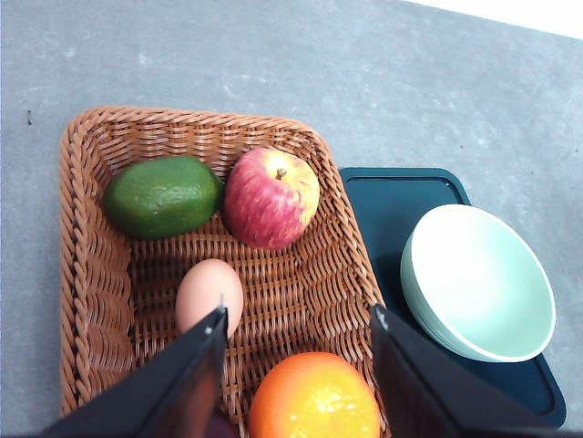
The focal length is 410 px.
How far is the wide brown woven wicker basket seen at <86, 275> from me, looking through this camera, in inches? around 9.3 inches
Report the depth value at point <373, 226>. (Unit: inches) around 16.2 inches
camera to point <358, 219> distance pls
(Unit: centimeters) around 40.7 centimeters
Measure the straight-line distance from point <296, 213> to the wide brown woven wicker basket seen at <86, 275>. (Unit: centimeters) around 13.8 centimeters
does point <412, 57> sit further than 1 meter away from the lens no
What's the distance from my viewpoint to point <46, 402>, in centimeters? around 25.1 centimeters
